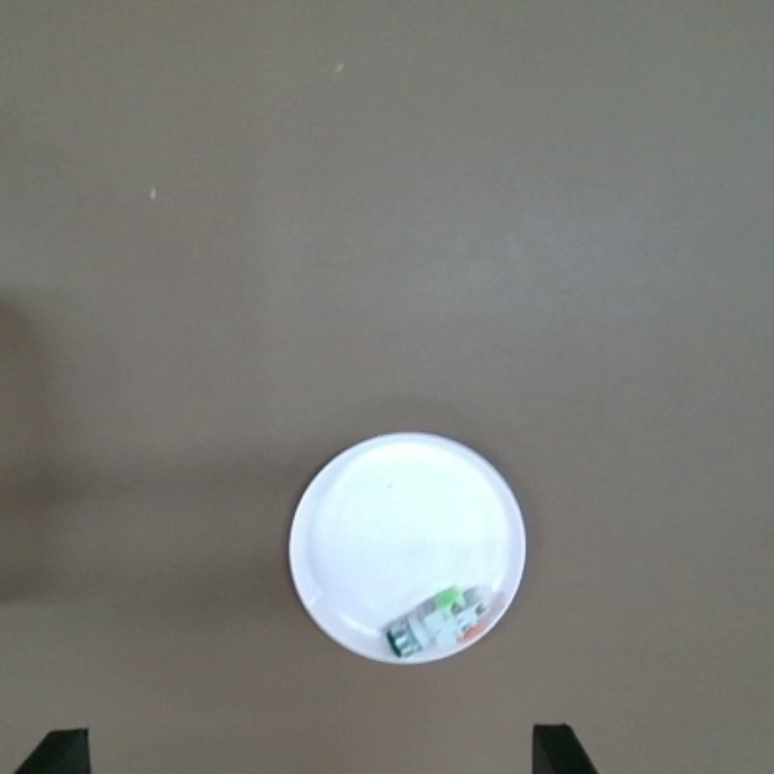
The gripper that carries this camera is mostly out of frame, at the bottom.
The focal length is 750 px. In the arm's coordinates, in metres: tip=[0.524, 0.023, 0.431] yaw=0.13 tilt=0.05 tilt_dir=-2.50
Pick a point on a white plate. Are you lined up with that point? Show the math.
White plate: at (406, 518)
Where the gripper would land: (366, 467)
Offset right in the picture ≈ 0.031 m
Offset up in the picture ≈ -0.042 m
Picture right, in the arm's axes = (cos(yaw), sin(yaw)) = (cos(0.13), sin(0.13)) = (0.992, 0.130)
Picture up, in the arm's axes = (-sin(yaw), cos(yaw)) = (-0.130, 0.992)
Move = offset right × picture right + offset up × picture up = 0.031 × (0.992, 0.130) + (-0.042) × (-0.130, 0.992) = (0.036, -0.038) m
Target = tip + move = (0.524, 0.023) + (0.036, -0.038) = (0.560, -0.015) m
Distance to move = √(0.036² + (-0.038)²) = 0.052 m
Lined up (within 0.02 m)? 0.052 ≥ 0.02, so no
